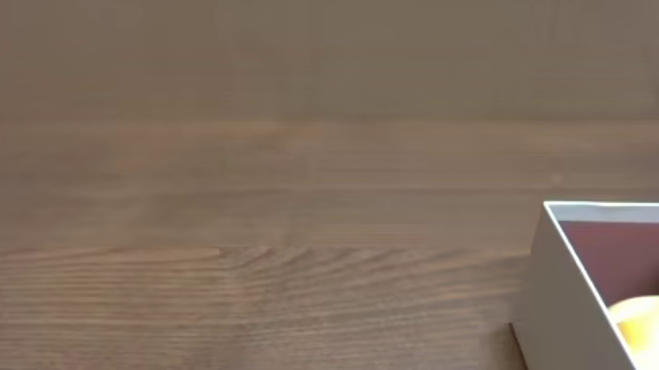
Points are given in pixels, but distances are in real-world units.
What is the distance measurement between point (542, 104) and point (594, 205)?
35.3cm

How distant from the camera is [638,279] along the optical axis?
31.1 cm

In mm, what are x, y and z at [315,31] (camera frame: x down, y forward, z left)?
(-160, 569, 15)

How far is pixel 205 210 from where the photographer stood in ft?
1.482

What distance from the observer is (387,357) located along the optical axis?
1.014 feet

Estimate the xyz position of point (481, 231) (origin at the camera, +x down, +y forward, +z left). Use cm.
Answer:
(3.8, 42.4, -12.2)

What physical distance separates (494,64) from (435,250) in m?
0.277

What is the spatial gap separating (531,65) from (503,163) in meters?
0.135

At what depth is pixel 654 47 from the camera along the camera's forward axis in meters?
0.577

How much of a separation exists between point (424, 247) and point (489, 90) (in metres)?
0.271

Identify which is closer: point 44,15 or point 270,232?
point 270,232

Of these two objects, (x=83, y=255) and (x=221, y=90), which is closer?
(x=83, y=255)

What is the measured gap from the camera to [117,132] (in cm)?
58.7

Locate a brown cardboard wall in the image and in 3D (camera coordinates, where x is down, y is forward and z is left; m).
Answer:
(289, 17), at (-0.173, 0.562, 0.041)

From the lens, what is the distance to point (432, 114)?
2.021 ft

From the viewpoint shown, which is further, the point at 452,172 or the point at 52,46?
the point at 52,46

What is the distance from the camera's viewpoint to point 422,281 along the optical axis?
1.216 feet

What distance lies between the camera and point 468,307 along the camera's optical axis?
347 mm
